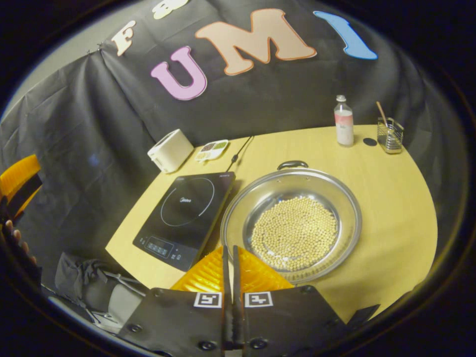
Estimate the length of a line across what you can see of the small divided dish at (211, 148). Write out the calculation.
Real span ≈ 16.3 cm
Edges: (195, 155), (227, 147)
Apparent span = √((227 - 195)² + (155 - 147)²) = 33 px
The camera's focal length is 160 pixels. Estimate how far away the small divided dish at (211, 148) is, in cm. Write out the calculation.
Distance = focal length · real span / apparent span = 160 · 16.3 / 33 = 79.0 cm
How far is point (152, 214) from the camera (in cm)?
45.0
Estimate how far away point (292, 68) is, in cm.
40.4
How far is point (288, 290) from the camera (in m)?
0.061
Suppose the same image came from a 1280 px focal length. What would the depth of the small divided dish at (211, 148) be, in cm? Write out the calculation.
Distance = focal length · real span / apparent span = 1280 · 16.3 / 33 = 632.2 cm
